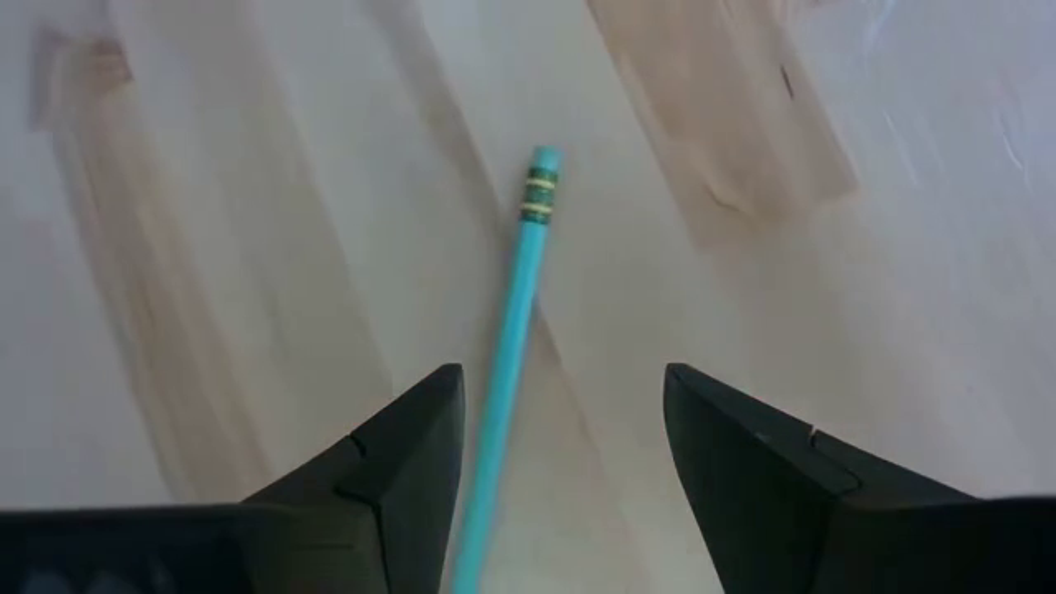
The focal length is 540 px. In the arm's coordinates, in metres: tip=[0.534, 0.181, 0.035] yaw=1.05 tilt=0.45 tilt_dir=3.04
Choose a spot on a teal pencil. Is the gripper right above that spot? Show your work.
Teal pencil: pixel (509, 353)
Spot straight below the gripper: (589, 368)
Offset right in the picture ≈ -0.020 m
Offset up in the picture ≈ 0.003 m
Picture right, in the arm's axes = (cos(yaw), sin(yaw)) = (cos(1.05), sin(1.05)) = (0.498, 0.867)
Picture up, in the arm's axes = (-sin(yaw), cos(yaw)) = (-0.867, 0.498)
Move = offset right * picture right + offset up * picture up = -0.020 * (0.498, 0.867) + 0.003 * (-0.867, 0.498) = (-0.013, -0.016) m
Target = tip + move = (0.534, 0.181) + (-0.013, -0.016) = (0.521, 0.165) m
Distance to move = sqrt((-0.013)^2 + (-0.016)^2) = 0.021 m
Lined up (within 0.02 m)? 0.021 >= 0.02, so no
